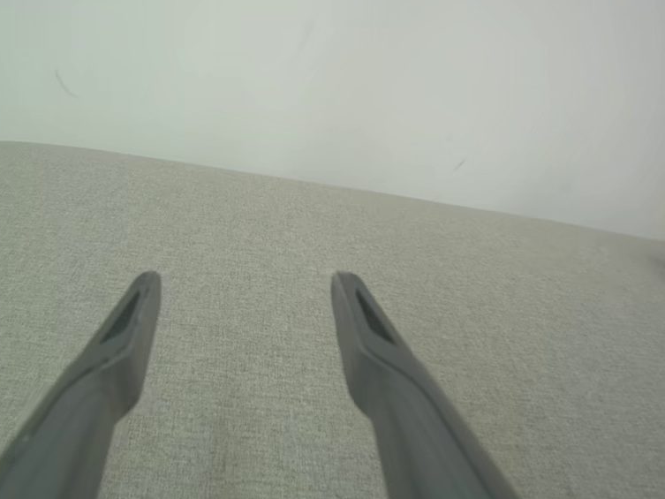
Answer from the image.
larger camera distance pixel 68,85 or pixel 588,182 - Pixel 588,182
sensor-to-pixel 659,308 distance - 41.1 centimeters
pixel 372,351 depth from viewpoint - 8.2 centimeters
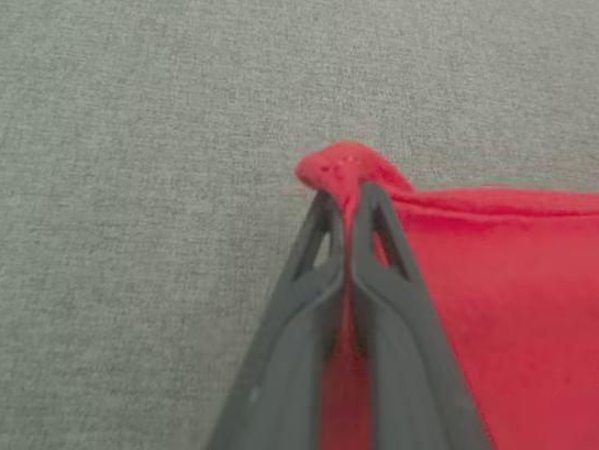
larger camera distance pixel 397,42 or pixel 221,361 - Pixel 397,42
sensor-to-pixel 565,395 distance - 14.1 centimeters
pixel 215,259 depth from viewpoint - 15.4 centimeters
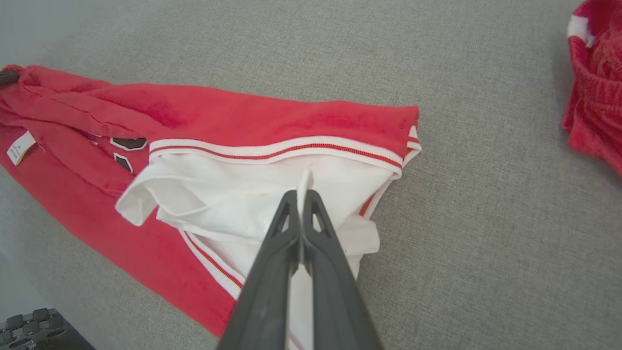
larger camera distance pixel 541,35 or pixel 210,268 - Pixel 541,35
sensor-to-pixel 55,225 distance - 22.6 centimeters
pixel 567,253 depth from viewpoint - 14.9 centimeters
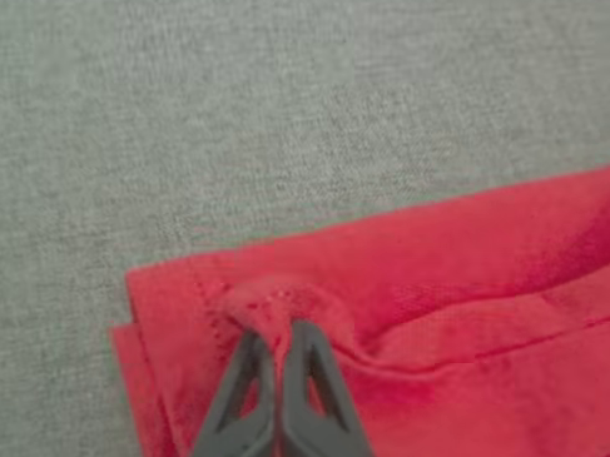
larger camera distance pixel 392,232 or pixel 510,117 - Pixel 510,117
sensor-to-pixel 93,8 distance - 16.0 centimeters
pixel 89,127 depth from viewpoint - 14.3 centimeters
